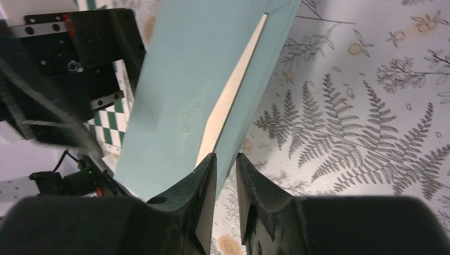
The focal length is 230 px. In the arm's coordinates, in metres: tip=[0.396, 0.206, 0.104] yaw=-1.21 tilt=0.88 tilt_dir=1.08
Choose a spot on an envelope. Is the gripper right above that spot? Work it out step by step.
Envelope: at (204, 28)
Spot straight below the gripper: (290, 127)
Gap right in the image ~ -0.056 m
Gap up in the image ~ 0.090 m
Image right, in the arm's axes = (cos(yaw), sin(yaw)) = (cos(-1.21), sin(-1.21)) = (0.353, -0.936)
Image up, in the arm's axes = (-sin(yaw), cos(yaw)) = (0.936, 0.353)
Move = gap right * image right + gap up * image up = -0.056 * (0.353, -0.936) + 0.090 * (0.936, 0.353) = (0.064, 0.084) m
New position = tip + move = (0.396, 0.206) + (0.064, 0.084) = (0.460, 0.290) m
Length of the move = sqrt(0.064**2 + 0.084**2) = 0.106 m
Lined up (within 0.02 m)? 0.106 >= 0.02, so no
